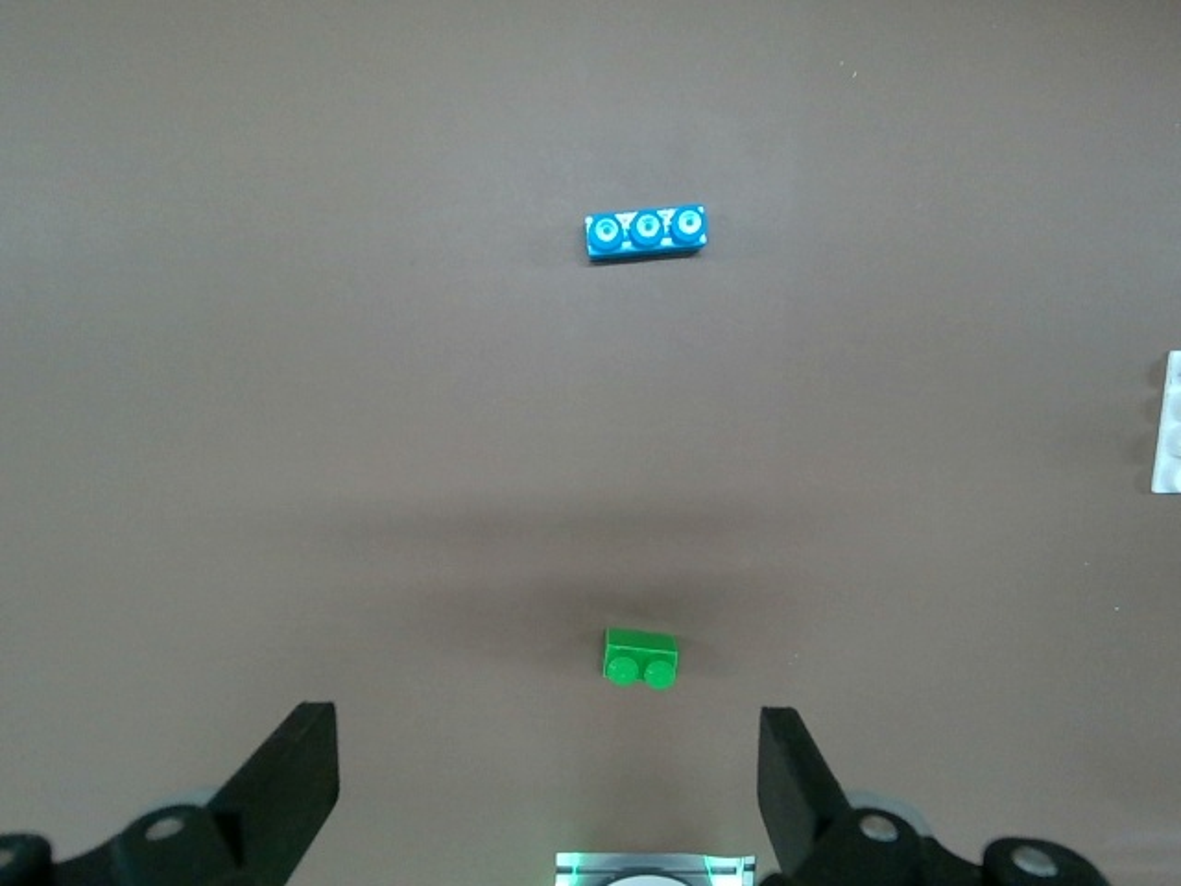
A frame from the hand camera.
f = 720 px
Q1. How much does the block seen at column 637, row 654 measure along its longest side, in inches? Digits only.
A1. 2.5

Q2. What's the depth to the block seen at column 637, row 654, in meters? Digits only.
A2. 0.620

